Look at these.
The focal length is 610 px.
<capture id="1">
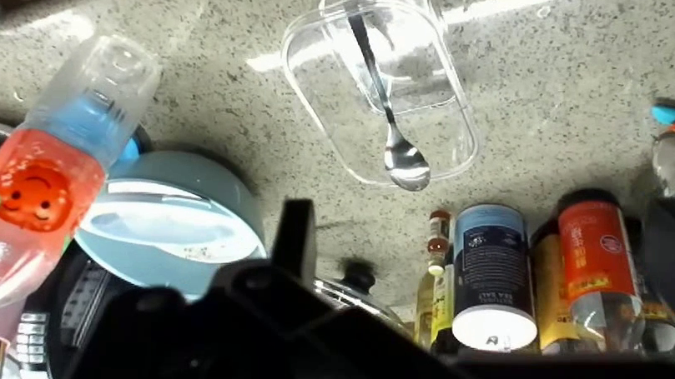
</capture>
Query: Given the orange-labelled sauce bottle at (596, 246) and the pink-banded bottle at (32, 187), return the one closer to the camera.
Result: The pink-banded bottle.
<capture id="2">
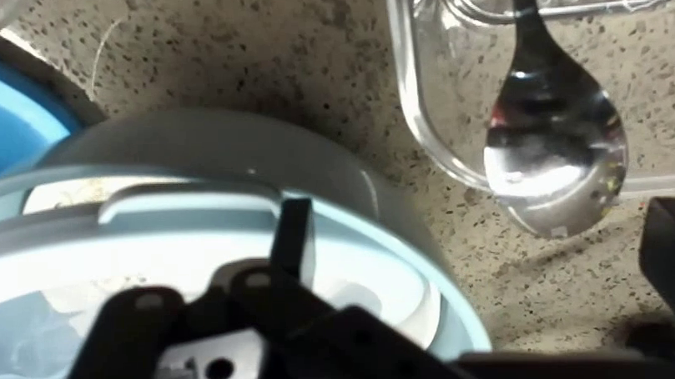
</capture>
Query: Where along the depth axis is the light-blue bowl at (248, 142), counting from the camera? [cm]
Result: 19.7 centimeters.
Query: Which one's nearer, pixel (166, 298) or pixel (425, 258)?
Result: Pixel (166, 298).
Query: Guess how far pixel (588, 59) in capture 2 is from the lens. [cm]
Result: 24.0 centimeters.
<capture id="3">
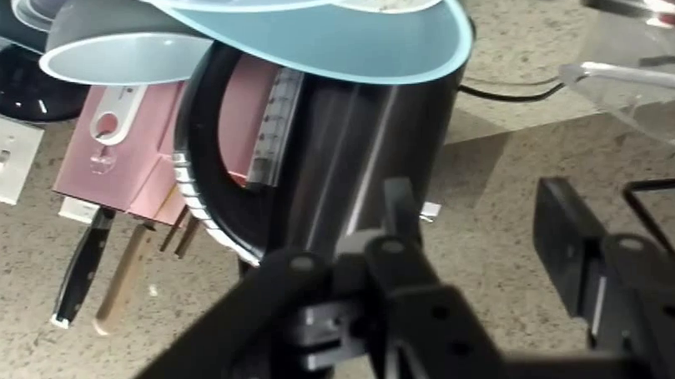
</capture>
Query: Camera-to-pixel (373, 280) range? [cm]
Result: 11.8 centimeters.
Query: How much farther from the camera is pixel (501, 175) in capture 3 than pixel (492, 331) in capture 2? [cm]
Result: 38.4 centimeters.
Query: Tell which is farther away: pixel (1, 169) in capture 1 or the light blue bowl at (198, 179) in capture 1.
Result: The light blue bowl at (198, 179) in capture 1.
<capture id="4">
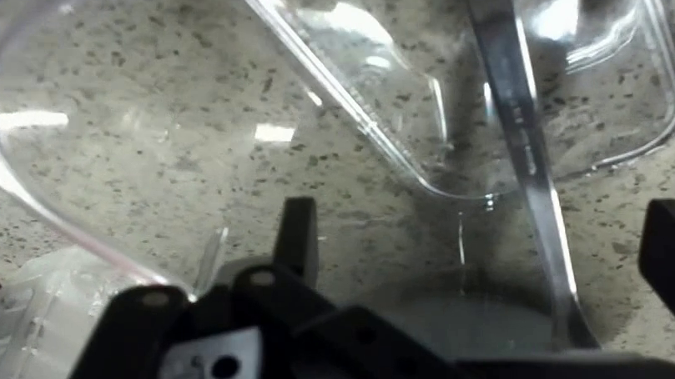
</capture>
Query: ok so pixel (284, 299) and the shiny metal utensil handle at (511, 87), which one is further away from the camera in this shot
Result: The shiny metal utensil handle at (511, 87).
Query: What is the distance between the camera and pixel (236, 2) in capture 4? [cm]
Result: 17.2 centimeters.
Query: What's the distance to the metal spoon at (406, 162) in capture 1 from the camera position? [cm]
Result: 55.0 centimeters.
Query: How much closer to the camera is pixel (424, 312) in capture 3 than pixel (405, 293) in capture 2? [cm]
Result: 10.9 centimeters.
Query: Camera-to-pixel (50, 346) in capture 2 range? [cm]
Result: 26.9 centimeters.
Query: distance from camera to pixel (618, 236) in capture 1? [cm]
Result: 60.8 centimeters.
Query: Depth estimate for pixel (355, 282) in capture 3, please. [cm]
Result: 12.3 centimeters.
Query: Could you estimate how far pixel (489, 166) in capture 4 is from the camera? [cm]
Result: 21.9 centimeters.
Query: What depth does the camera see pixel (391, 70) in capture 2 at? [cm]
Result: 25.0 centimeters.
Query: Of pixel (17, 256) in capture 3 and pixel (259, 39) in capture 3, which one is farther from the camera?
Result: Pixel (17, 256) in capture 3.
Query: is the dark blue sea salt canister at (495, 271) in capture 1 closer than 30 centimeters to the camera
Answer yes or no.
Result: No.
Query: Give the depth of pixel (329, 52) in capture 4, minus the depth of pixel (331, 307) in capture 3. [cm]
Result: 6.6 centimeters.
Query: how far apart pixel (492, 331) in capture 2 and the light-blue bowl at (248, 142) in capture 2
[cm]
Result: 22.6 centimeters.
